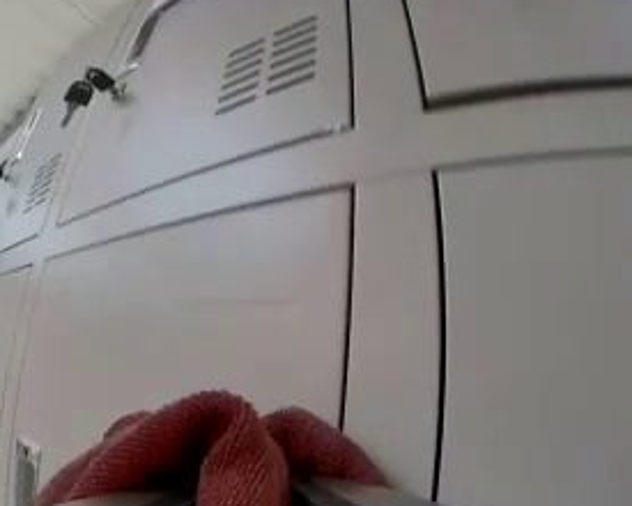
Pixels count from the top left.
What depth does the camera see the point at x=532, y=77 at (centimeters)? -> In this image, the depth of the point at x=532, y=77 is roughly 12.5 centimeters.
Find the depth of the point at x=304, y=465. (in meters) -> The camera is separated from the point at x=304, y=465 by 0.093 meters.
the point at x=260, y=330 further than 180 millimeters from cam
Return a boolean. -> False
